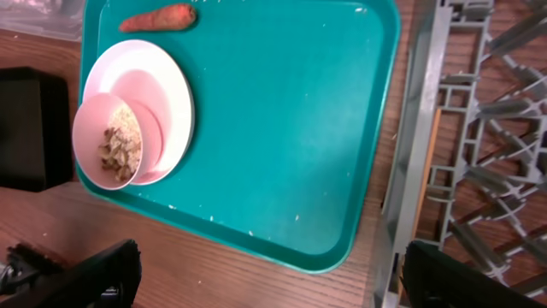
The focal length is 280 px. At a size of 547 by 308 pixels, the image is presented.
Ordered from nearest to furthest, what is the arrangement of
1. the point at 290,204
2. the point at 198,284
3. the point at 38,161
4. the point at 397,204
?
1. the point at 397,204
2. the point at 290,204
3. the point at 198,284
4. the point at 38,161

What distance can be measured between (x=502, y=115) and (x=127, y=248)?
0.811 ft

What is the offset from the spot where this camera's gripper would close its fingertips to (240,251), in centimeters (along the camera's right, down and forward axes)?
(-3.8, 8.9, 25.3)

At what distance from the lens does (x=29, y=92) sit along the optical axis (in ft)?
1.502

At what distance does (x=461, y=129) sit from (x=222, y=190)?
259mm

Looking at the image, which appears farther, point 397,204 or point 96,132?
point 96,132

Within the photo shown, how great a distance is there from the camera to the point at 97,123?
0.374m

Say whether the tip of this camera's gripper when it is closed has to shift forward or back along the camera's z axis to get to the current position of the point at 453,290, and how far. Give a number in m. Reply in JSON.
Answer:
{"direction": "back", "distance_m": 0.024}

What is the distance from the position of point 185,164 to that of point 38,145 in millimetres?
301

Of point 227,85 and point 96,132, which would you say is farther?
point 96,132

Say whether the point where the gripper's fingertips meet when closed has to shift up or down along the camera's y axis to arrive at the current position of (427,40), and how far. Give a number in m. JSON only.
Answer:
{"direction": "up", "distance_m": 0.107}

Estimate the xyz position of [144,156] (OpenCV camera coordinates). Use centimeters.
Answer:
(-14.9, 0.5, 32.5)

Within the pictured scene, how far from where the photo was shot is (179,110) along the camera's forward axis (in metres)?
0.352

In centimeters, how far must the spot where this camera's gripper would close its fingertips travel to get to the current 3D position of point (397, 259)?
13.3

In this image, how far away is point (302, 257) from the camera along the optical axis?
1.026 feet

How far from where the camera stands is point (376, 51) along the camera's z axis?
272 millimetres

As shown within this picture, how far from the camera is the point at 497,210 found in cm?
22.8

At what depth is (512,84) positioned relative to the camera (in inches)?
9.22

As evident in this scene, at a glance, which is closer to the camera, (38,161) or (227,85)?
(227,85)

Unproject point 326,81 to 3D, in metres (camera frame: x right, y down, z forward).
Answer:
(0.059, -0.074, 0.291)

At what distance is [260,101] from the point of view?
31.9cm

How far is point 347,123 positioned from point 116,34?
1.108 ft

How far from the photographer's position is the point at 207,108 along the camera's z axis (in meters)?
0.344

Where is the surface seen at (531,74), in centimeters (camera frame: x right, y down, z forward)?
(19.8, -5.9, 20.9)

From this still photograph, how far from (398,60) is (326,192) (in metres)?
0.151

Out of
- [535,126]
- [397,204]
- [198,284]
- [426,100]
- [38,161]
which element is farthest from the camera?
[38,161]

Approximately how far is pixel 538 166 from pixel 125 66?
1.516 feet
